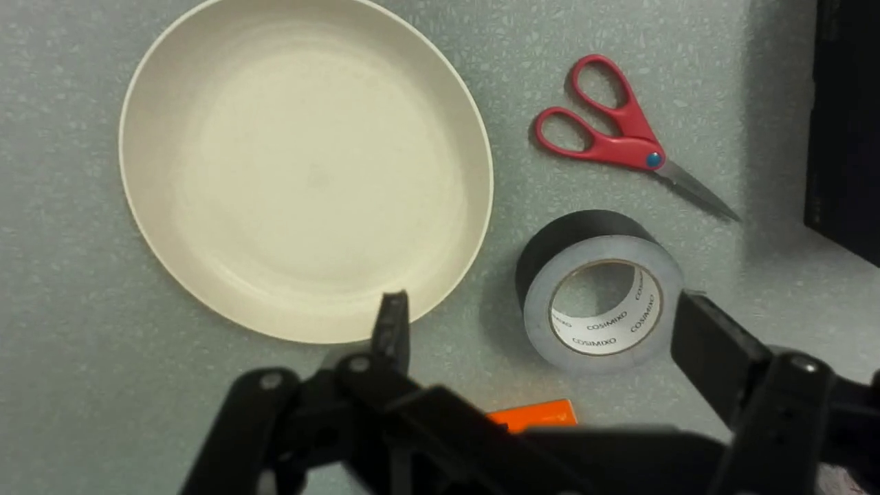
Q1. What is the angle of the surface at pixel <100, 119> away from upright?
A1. 90 degrees

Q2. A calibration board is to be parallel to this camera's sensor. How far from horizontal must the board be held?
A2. 25 degrees

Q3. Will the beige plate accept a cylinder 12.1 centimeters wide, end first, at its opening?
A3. yes

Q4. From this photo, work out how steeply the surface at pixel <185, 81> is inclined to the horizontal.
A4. 28 degrees

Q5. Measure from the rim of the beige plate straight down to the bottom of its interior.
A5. 2.6 centimeters

